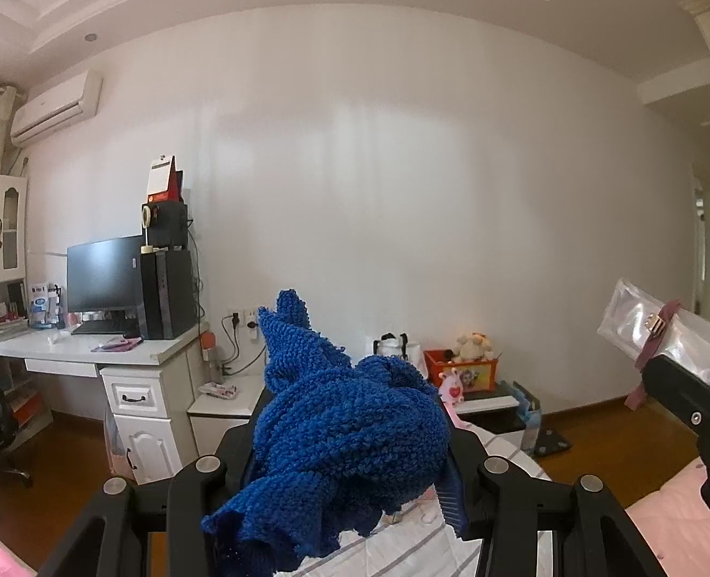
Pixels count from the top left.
### I want to know how far the point at (380, 44) is from the camera. Round it. Say it as you would aloud.
One hundred fifty-eight centimetres

### How far is the point at (577, 306) from where the picture was taken? Round it. Say it as you would aloud.
One hundred seventy-one centimetres

### Tell me: the point at (135, 354) or the point at (337, 294), which is nearer the camera?
The point at (135, 354)

### Estimate how far from the lens the point at (455, 296) is. Round it. Say it as you would aloud.
One hundred seventy-two centimetres

### Looking at this photo, what's the depth of the point at (473, 303)? Round it. Say it as you would aloud.
One hundred seventy-two centimetres

### In this picture, how far from the camera is the point at (507, 335)? Round it. Say it as you would aloud.
One hundred seventy-four centimetres

